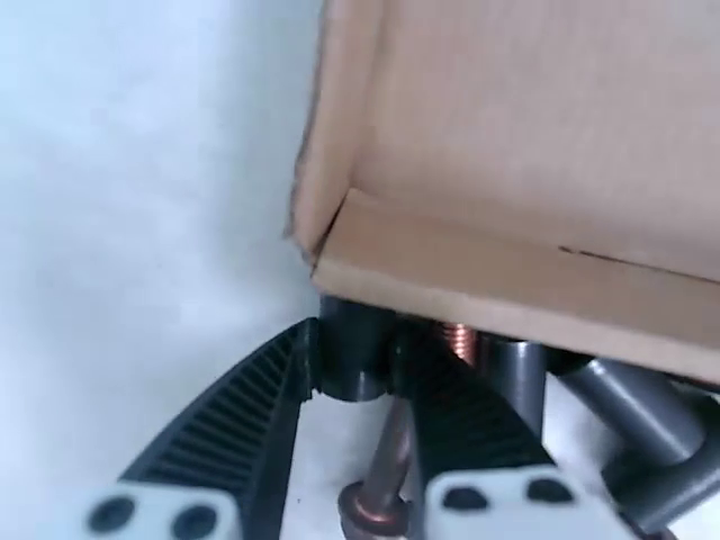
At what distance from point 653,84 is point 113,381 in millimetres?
166

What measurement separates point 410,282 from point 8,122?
116mm

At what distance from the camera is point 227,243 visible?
136 mm

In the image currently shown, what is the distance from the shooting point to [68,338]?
5.88 inches

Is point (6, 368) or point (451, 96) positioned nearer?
point (451, 96)

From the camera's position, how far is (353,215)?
0.399ft

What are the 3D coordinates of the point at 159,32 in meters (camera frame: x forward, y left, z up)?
(0.123, 0.052, 0.058)

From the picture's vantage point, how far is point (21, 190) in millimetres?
137

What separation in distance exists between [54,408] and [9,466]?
1.29 inches

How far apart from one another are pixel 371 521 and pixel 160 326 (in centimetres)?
8.3

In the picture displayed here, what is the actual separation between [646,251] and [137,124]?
0.134 m

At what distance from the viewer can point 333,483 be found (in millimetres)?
160

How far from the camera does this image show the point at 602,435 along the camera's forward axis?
14.9 cm

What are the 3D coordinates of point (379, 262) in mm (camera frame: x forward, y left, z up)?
(102, -1, 2)

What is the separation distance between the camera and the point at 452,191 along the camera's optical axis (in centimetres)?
13.0

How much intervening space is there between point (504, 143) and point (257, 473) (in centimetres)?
9.3

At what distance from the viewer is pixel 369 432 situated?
0.154 meters

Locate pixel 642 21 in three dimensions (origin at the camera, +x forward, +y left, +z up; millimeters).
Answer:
(115, -61, 56)

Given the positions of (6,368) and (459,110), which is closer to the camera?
(459,110)

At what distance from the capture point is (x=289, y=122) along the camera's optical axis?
0.412ft
